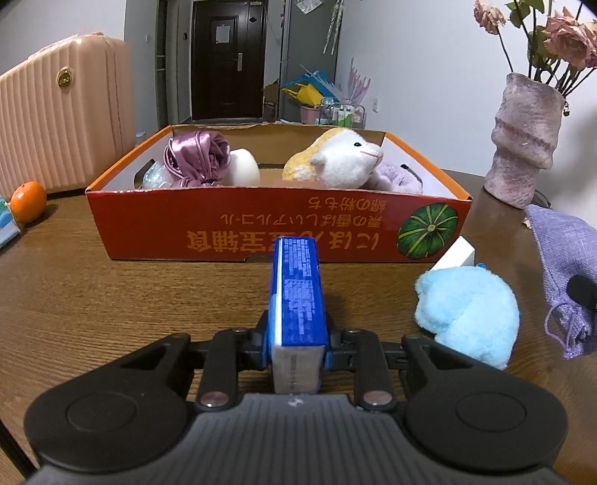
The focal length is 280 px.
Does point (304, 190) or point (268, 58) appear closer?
point (304, 190)

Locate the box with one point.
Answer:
[276, 227]

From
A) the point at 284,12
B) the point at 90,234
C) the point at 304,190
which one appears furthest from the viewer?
the point at 284,12

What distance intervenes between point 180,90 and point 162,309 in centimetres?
427.8

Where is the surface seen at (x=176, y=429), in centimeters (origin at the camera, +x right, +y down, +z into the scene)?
(-2.5, 3.7, 4.5)

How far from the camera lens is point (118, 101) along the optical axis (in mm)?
312

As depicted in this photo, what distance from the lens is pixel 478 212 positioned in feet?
1.158

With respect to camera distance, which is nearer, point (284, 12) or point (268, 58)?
point (284, 12)

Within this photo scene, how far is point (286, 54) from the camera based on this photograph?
7.369 ft

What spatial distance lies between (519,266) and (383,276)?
0.191 m

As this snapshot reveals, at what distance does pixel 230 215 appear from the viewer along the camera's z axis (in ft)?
0.650

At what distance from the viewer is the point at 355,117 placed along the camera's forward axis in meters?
1.718

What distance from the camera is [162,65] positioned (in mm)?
2735

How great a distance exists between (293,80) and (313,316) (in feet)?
9.364

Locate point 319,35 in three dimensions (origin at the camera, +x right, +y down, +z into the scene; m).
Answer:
(0.225, -2.105, 2.149)

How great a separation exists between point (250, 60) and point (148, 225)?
4.551 meters

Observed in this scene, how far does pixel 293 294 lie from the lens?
0.411 feet

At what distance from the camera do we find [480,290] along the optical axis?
0.164m

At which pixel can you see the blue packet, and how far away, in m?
(299, 283), 0.131 m
